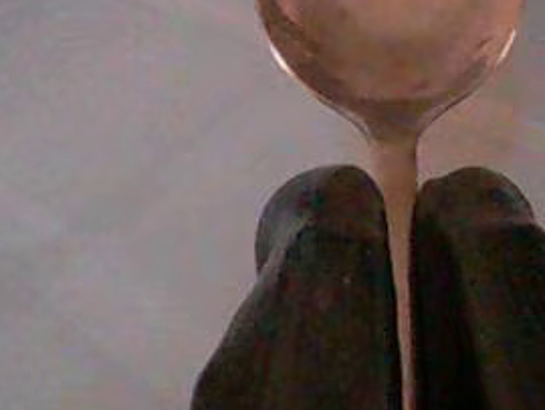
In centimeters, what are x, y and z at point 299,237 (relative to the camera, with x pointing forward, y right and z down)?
(8.1, 0.3, 0.3)

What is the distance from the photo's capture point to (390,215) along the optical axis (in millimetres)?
119

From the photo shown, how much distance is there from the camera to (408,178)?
0.122 metres

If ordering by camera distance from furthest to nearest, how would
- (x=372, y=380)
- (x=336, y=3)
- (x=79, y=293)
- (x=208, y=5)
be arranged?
(x=208, y=5) → (x=79, y=293) → (x=336, y=3) → (x=372, y=380)

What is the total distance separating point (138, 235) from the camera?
19.9cm

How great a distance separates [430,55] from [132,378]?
0.287 feet

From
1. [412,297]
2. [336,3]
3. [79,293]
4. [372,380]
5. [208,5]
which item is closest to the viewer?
[372,380]

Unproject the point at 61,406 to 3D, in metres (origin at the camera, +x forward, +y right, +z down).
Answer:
(0.160, -0.040, 0.038)

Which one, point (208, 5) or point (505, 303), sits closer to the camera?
point (505, 303)

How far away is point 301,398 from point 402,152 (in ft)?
0.226

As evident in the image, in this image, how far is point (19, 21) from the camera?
1.006 feet

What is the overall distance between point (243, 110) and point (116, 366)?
96 mm

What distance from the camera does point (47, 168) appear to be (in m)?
0.225

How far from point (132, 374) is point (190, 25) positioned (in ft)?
0.517

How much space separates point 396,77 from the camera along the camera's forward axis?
0.122 metres

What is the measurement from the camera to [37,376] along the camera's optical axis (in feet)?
0.546

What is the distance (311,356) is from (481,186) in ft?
0.126

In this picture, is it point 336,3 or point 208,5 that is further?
point 208,5

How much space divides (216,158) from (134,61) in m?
0.067

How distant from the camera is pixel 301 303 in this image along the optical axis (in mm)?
69

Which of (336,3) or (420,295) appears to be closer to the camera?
(420,295)

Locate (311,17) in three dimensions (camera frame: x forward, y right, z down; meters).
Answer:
(0.122, 0.006, -0.028)

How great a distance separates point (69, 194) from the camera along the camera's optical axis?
0.214 m
